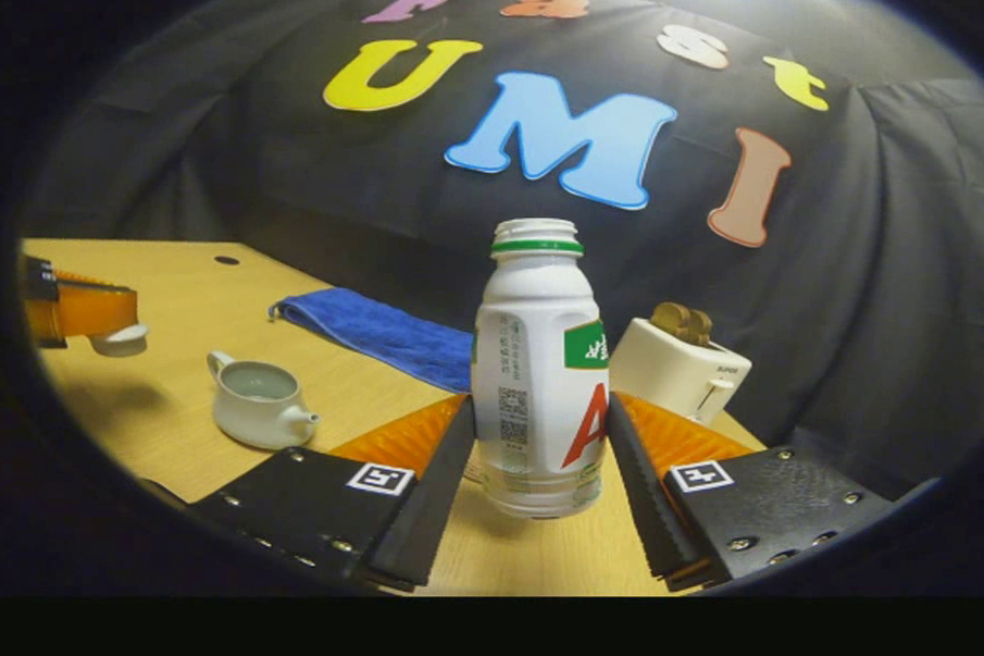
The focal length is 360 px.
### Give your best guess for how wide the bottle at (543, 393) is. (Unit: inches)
2.1 inches

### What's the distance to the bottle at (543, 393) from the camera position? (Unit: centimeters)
12.3 centimeters

